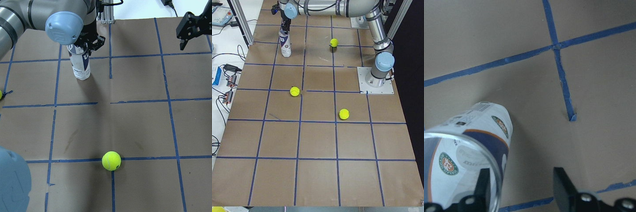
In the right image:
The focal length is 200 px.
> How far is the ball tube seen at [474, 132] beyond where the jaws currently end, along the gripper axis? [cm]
2.4 cm
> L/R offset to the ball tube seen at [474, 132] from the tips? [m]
0.040 m to the left
